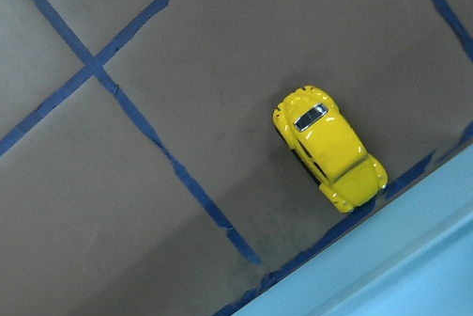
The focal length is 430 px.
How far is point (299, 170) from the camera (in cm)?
36.7
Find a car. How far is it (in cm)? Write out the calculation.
Position in the image: (309, 121)
Endpoints: (289, 94), (368, 201)
Size in pixels = sqrt((368 - 289)^2 + (201 - 94)^2) = 133 px
Real size ≈ 10.5 cm
Distance from the camera = focal length * real size / size in pixels = 430 * 10.5 / 133 = 33.9 cm
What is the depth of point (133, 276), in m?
0.39
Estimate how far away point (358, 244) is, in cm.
34.0
